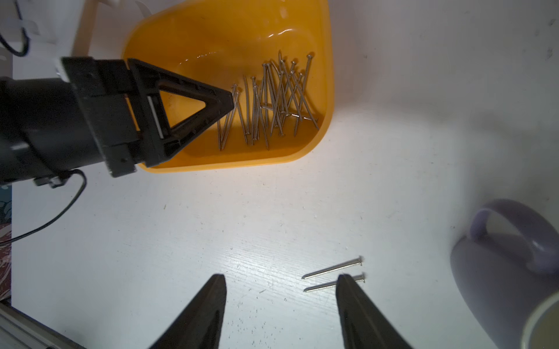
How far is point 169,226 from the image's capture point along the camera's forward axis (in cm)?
30.2

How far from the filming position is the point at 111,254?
1.122 ft

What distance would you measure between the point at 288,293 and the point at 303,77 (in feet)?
0.818

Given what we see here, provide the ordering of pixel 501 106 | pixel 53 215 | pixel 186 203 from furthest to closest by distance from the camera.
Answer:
pixel 53 215, pixel 186 203, pixel 501 106

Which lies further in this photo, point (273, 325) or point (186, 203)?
point (186, 203)

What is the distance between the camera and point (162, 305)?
31.2 centimetres

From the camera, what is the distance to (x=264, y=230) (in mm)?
257

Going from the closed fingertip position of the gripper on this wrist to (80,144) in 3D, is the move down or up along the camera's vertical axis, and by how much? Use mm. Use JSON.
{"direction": "up", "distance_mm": 66}

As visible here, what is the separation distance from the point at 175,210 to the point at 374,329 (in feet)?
0.987

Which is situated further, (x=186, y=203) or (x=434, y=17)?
(x=186, y=203)

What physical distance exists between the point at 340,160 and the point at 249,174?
0.380 feet

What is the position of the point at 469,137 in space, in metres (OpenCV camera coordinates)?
(0.185, -0.032, 0.191)

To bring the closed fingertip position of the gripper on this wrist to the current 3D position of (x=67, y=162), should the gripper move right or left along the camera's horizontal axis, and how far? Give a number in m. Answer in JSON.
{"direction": "left", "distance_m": 0.133}

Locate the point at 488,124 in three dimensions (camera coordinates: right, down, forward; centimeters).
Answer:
(19.8, -4.2, 18.6)

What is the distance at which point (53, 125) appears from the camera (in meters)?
0.109

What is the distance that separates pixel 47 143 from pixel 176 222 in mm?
207

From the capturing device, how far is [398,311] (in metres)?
0.214

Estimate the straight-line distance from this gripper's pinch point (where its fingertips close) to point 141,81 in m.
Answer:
0.150

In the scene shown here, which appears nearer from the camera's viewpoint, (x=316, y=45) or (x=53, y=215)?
(x=316, y=45)

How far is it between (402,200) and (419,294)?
9.4cm

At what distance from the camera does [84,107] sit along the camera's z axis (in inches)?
4.38

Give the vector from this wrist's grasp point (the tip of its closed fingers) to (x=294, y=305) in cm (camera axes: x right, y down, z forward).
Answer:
(1.8, 10.6, 15.3)

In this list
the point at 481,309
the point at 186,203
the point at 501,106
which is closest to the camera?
the point at 481,309

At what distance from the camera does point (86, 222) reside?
35.9cm

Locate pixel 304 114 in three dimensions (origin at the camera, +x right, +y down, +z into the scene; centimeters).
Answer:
(2.9, -6.5, 23.4)

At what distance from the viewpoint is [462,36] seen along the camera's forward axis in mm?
190

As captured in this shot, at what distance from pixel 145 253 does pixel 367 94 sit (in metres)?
0.388
